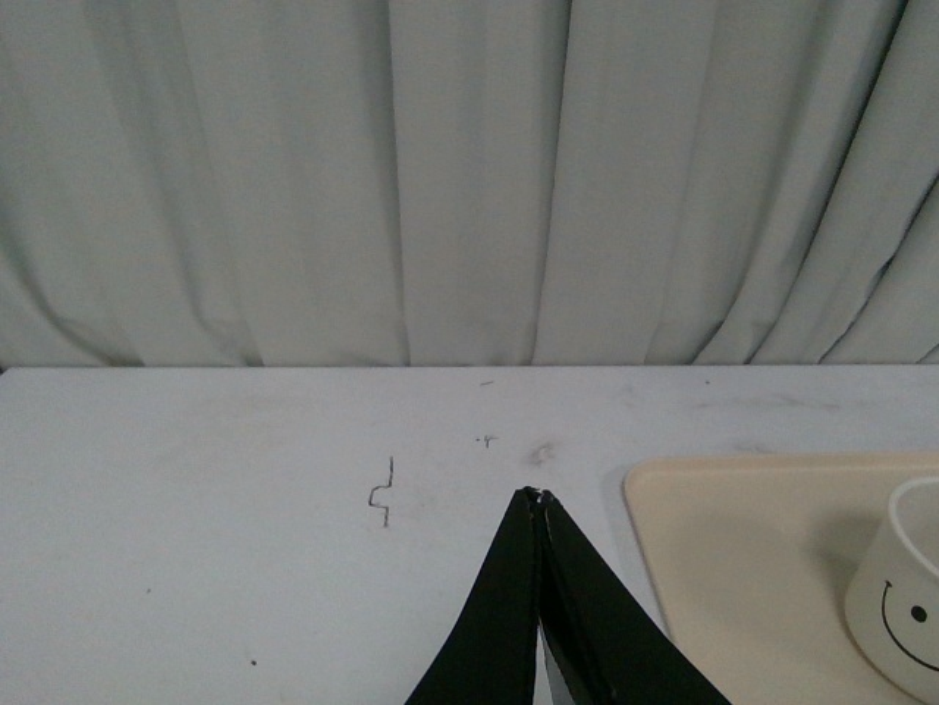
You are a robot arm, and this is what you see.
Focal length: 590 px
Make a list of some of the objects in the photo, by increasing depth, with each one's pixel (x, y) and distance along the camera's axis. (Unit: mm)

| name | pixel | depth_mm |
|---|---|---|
| white smiley face mug | [892, 598] | 295 |
| beige tray | [751, 561] | 376 |
| white curtain | [182, 181] | 443 |

